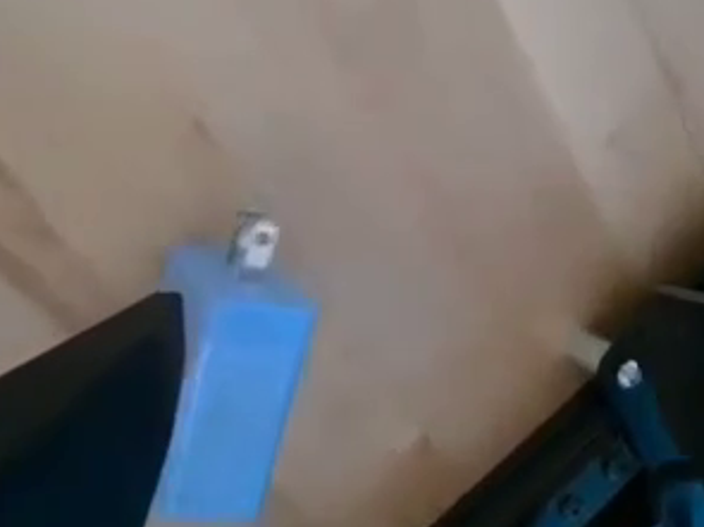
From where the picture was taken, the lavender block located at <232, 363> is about 17.7cm away.
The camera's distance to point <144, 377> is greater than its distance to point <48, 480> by 2.1cm.
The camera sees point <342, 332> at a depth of 24.1cm.
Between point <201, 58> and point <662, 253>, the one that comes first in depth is point <201, 58>.
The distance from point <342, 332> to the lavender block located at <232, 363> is 6.8cm.
